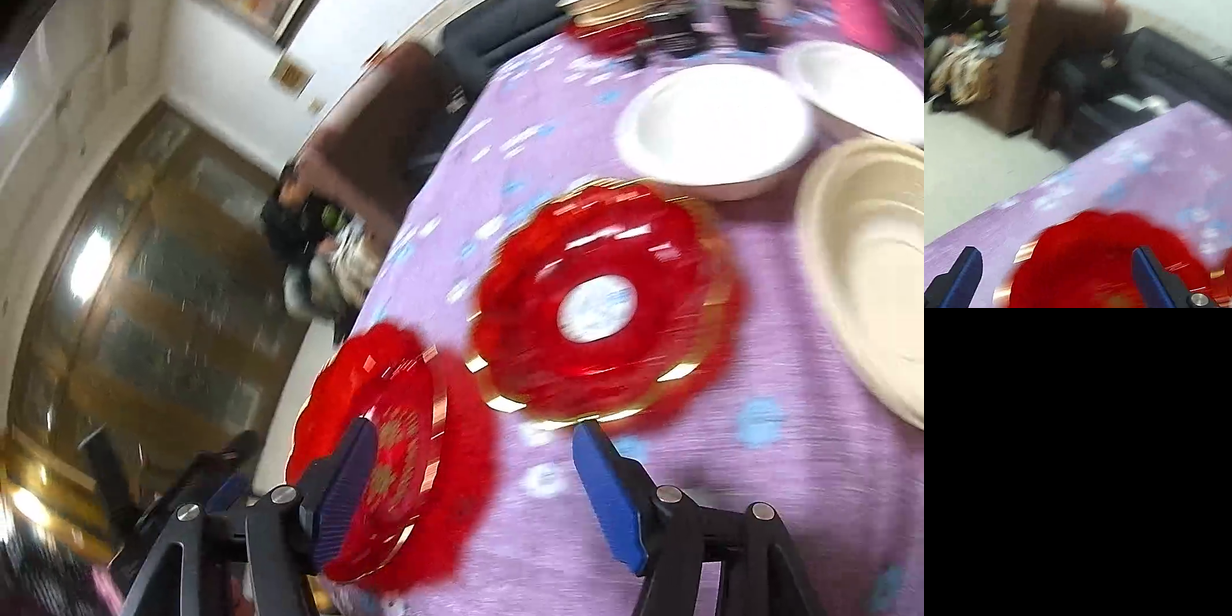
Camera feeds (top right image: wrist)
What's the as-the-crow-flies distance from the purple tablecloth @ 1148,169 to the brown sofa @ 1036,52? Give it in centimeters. roughly 106.5 cm
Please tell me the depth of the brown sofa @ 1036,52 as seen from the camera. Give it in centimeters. roughly 121.4 cm
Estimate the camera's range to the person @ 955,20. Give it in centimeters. roughly 158.0 cm
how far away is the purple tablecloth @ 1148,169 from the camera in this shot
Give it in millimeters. roughly 359 mm
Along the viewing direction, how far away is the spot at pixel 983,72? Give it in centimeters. roughly 136.3 cm
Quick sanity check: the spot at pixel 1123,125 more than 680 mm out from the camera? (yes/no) yes
